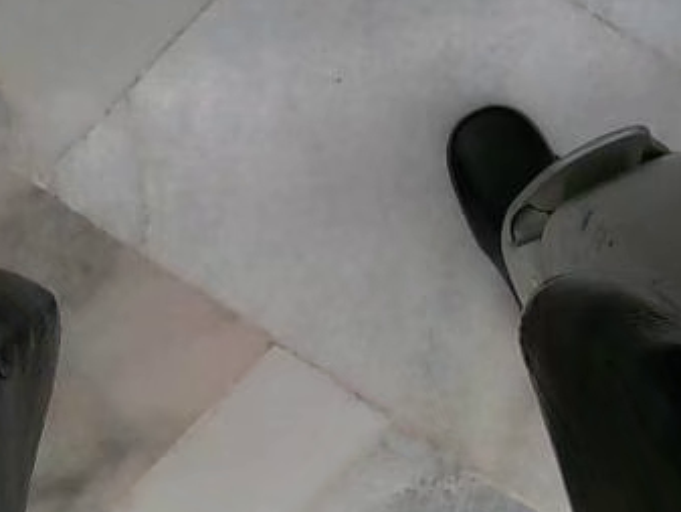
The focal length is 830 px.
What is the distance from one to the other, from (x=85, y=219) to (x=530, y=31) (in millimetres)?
364

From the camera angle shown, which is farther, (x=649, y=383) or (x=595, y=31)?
(x=595, y=31)

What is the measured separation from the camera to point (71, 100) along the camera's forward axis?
2.046 feet

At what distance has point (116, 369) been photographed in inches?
26.27

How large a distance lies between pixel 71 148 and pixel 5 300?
0.583 m

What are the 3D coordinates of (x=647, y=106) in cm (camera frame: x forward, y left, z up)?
(59.6, -21.2, 10.3)

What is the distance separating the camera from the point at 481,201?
588 mm

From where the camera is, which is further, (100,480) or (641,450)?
(100,480)

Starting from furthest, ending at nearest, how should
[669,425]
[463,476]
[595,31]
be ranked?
[463,476] → [595,31] → [669,425]

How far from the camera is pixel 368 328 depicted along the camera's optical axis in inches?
25.14

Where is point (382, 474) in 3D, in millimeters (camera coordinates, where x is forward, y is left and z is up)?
(662, -33, -176)

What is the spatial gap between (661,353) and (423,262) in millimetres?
547

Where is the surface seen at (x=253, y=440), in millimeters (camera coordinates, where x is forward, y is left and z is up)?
(668, 71, -152)

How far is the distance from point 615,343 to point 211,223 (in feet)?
1.852

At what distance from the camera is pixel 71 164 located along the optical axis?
2.082 ft

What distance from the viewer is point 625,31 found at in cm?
58.7

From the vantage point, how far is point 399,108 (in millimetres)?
606

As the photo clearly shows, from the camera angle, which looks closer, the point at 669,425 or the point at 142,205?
the point at 669,425

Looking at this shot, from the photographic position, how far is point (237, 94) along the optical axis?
2.009 feet

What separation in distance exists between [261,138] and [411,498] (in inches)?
12.21

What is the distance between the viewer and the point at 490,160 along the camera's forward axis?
1.914 ft

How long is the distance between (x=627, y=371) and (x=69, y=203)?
61.5 centimetres

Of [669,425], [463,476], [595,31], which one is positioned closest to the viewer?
[669,425]
